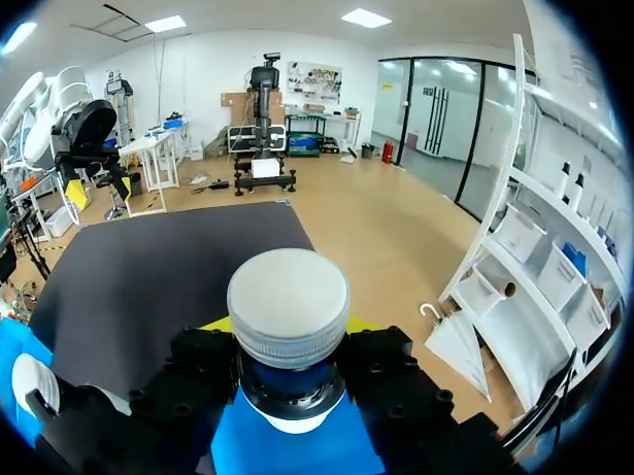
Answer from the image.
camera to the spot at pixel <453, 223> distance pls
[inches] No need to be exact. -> 90 in
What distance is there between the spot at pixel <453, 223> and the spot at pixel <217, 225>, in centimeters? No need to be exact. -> 264 cm
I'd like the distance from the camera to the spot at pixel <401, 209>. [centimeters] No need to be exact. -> 238 cm
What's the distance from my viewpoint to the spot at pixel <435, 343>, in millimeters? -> 1021 mm
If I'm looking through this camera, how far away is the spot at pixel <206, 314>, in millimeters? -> 285 mm
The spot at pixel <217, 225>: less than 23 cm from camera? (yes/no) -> No
